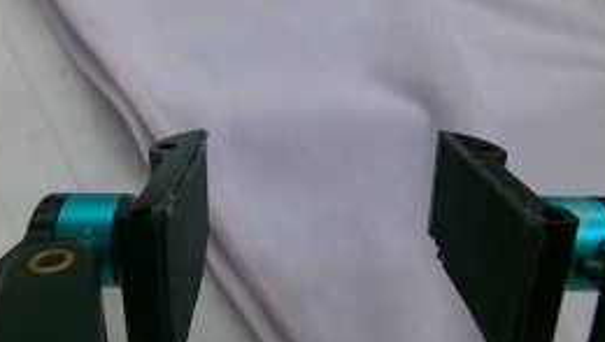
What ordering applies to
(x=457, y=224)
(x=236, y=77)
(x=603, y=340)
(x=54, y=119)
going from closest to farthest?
(x=603, y=340)
(x=457, y=224)
(x=54, y=119)
(x=236, y=77)

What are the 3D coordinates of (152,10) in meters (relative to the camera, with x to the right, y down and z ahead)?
(-0.059, -0.063, 0.193)

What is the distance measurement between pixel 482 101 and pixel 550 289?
0.168 metres

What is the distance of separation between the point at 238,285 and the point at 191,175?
0.061 m

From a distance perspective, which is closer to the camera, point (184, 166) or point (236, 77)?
point (184, 166)

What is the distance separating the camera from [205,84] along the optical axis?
177mm

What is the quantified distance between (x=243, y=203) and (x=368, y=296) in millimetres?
45

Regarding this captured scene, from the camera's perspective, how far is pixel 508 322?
0.079 metres

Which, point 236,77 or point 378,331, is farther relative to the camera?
point 236,77

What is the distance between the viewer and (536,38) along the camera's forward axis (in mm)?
295

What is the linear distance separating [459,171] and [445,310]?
0.220 ft

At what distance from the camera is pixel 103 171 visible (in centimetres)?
14.7

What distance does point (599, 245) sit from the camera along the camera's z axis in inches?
3.07

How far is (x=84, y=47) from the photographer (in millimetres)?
170

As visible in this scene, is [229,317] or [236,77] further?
[236,77]

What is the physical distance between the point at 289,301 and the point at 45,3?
0.140 metres

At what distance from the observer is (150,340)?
0.246 ft

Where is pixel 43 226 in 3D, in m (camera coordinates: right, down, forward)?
(-0.039, 0.008, 0.073)

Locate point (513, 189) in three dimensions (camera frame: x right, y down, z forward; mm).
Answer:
(33, 3, 81)

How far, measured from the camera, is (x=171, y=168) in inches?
3.32

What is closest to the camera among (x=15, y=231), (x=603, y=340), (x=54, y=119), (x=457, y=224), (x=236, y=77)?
(x=603, y=340)

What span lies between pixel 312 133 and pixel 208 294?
0.068 meters

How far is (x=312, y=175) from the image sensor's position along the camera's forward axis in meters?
0.168
